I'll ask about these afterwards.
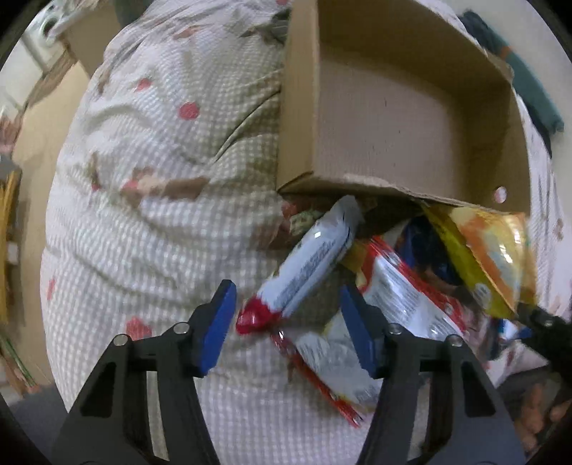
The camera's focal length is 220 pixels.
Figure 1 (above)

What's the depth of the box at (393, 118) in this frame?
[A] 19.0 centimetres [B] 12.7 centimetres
A
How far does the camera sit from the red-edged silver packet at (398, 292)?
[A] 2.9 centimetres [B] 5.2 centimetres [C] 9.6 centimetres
C
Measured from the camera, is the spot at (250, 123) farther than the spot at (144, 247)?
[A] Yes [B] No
A
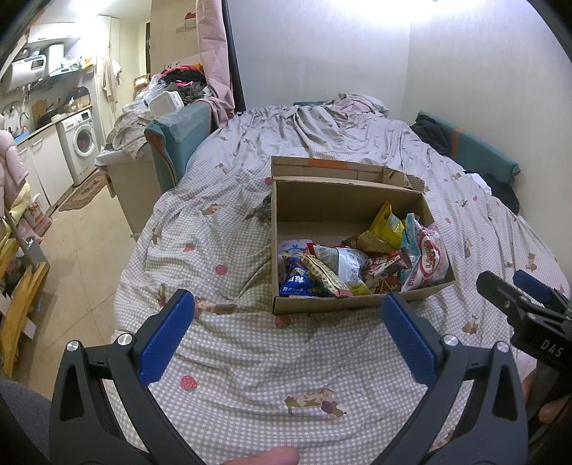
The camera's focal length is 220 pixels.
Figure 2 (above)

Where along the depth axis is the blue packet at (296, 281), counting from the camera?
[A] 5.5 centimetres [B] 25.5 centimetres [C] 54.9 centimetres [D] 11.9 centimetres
B
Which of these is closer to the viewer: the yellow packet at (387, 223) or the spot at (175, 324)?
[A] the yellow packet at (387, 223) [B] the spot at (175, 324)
B
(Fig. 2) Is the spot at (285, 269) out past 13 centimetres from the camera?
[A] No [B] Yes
B
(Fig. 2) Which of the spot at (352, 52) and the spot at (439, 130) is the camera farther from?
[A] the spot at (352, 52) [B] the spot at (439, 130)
A
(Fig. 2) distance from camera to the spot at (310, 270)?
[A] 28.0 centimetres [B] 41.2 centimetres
A
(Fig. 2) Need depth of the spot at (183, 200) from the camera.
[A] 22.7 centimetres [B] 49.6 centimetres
B
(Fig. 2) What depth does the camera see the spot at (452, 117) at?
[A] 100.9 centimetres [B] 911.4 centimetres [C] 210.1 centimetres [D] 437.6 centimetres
A
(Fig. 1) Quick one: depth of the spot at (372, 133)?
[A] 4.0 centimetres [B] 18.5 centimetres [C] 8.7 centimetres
B
